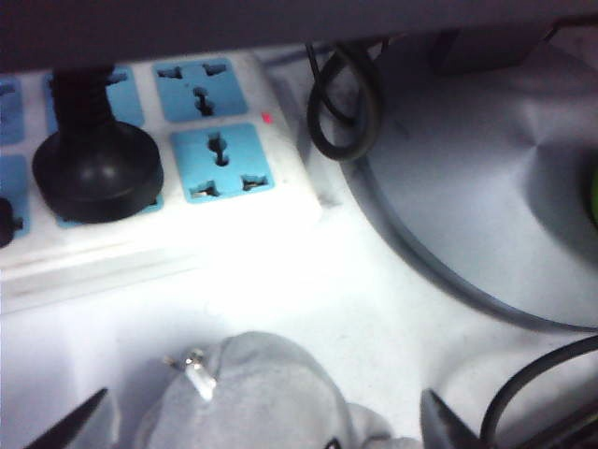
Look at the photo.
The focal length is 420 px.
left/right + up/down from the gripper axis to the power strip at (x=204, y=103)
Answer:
left: 4 cm / up: 4 cm
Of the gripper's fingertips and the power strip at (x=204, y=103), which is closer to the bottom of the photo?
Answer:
the gripper's fingertips
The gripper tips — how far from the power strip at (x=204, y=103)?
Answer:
13 cm
